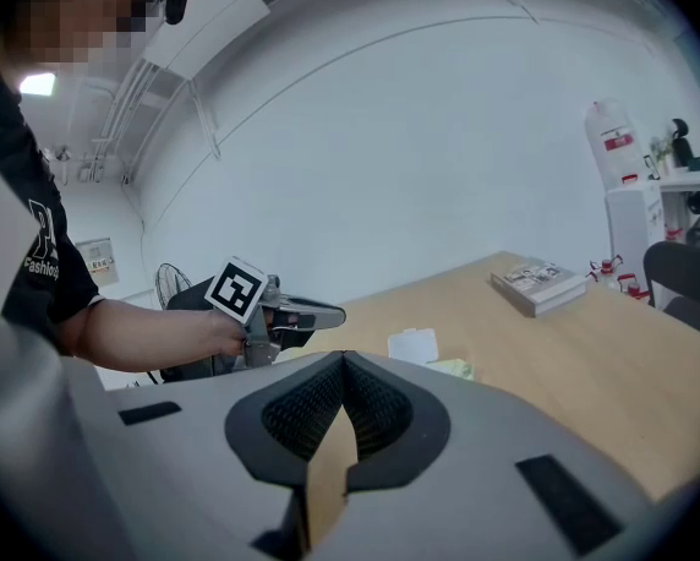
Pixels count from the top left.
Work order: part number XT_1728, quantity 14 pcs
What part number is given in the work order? XT_1728
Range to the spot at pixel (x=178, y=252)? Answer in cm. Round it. 145
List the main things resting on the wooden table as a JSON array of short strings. ["thick book or book-like box", "pale green pack", "white flap or lid"]
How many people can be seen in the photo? One person can be seen, on the left side.
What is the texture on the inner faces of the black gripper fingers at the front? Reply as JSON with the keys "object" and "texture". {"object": "black gripper fingers", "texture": "a fine grid of small raised bumps"}
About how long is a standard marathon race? A standard marathon is about 42.2 kilometres long.
